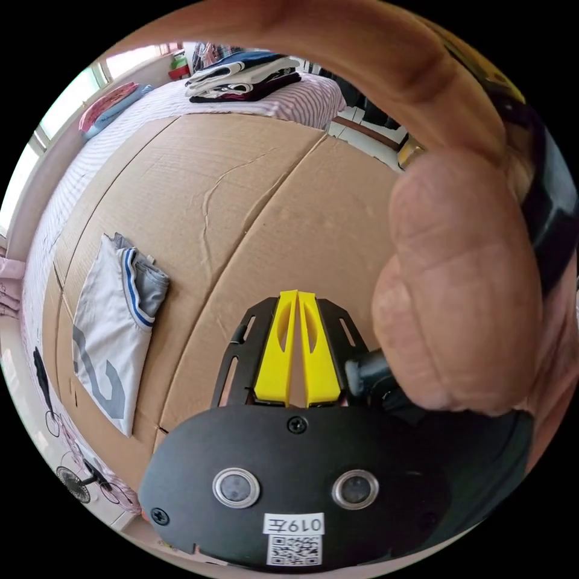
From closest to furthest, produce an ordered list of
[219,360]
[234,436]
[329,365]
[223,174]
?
[234,436]
[329,365]
[219,360]
[223,174]

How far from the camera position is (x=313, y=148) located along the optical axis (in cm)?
26.6

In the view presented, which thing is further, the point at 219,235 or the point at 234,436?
the point at 219,235

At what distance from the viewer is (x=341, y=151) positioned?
269 millimetres

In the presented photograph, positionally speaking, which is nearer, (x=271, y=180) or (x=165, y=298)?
(x=165, y=298)

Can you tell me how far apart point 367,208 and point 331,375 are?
11.08 inches

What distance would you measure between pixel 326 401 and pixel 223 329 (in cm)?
18.5

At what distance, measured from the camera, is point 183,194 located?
0.787ft

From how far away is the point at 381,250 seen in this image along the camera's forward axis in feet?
0.799

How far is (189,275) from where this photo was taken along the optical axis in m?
0.220

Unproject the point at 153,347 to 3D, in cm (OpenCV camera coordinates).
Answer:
(-21.3, 8.2, 20.0)

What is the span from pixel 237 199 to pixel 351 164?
9.11 inches

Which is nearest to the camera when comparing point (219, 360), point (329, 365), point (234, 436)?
point (234, 436)

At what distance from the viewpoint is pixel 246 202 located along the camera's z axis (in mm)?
240

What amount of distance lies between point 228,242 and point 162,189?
21.7 cm

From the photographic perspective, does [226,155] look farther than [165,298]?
Yes

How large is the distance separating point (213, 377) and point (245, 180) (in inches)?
12.40

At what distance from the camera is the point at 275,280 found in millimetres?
225

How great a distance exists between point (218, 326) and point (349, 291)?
188mm

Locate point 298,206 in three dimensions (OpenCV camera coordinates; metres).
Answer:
(0.009, -0.135, 0.243)

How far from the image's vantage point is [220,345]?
0.687 ft

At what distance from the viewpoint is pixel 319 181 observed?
25.3cm

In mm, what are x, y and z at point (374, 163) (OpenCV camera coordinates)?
(174, -274, 271)
